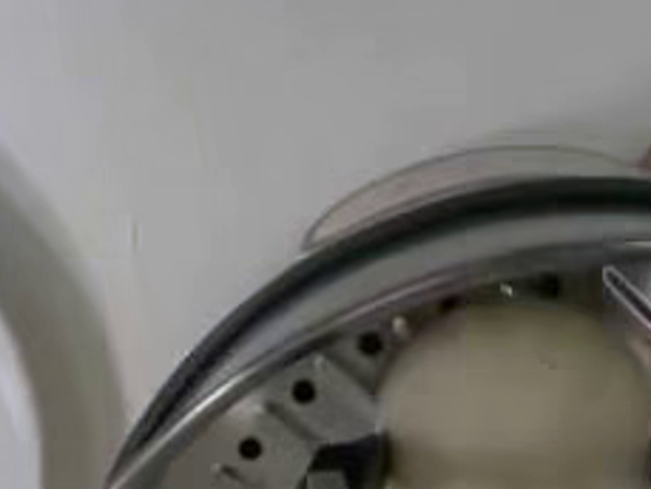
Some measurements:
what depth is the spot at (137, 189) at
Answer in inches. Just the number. 16.2
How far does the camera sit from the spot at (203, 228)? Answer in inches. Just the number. 16.2
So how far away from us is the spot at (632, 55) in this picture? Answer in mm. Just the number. 387
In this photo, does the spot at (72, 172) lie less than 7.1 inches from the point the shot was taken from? no
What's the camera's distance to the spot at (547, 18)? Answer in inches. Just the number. 15.3
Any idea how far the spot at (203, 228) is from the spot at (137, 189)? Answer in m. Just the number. 0.031
